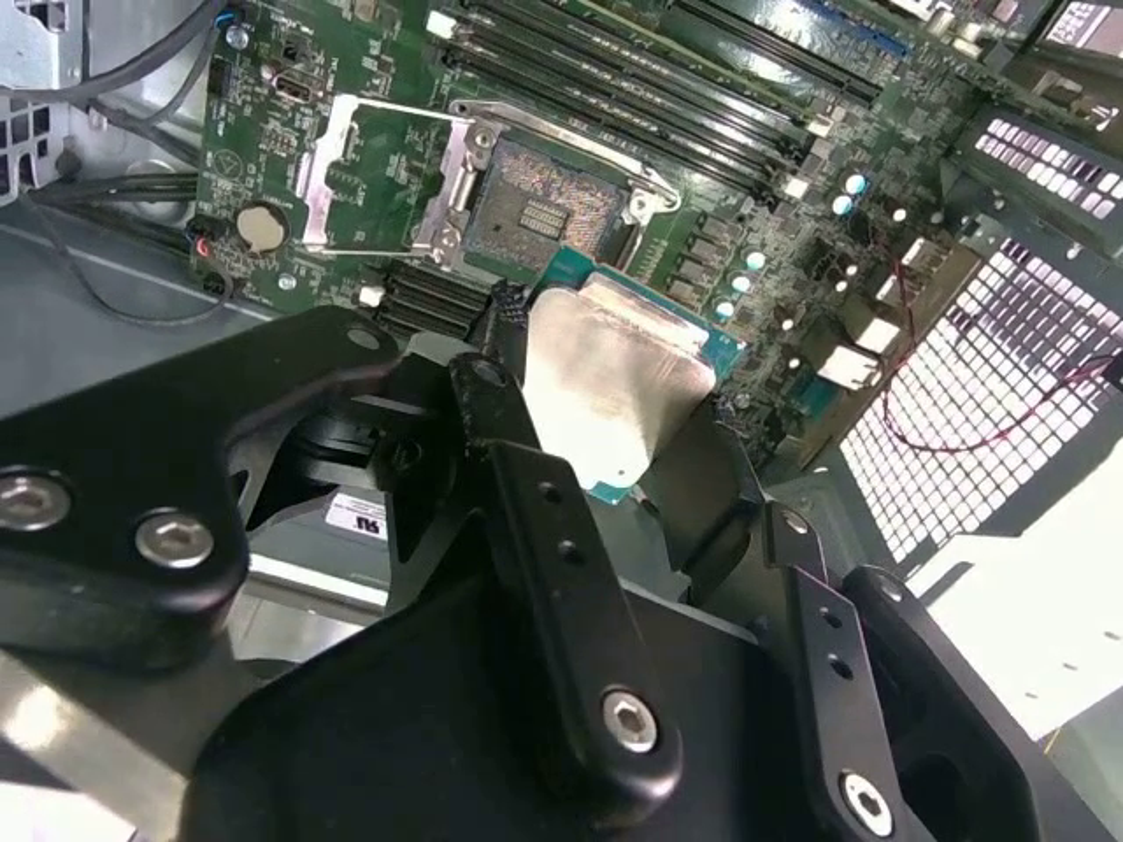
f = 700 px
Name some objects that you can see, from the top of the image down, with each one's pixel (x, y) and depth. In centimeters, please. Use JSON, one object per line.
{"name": "black cable", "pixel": [155, 57], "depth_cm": 22.4}
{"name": "black cable", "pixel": [185, 153], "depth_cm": 30.0}
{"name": "green motherboard", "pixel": [758, 167], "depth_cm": 28.3}
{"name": "black cable", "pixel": [144, 195], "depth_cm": 30.7}
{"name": "black cable", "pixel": [171, 239], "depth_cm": 32.5}
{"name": "red wire", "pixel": [1092, 367], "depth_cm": 21.2}

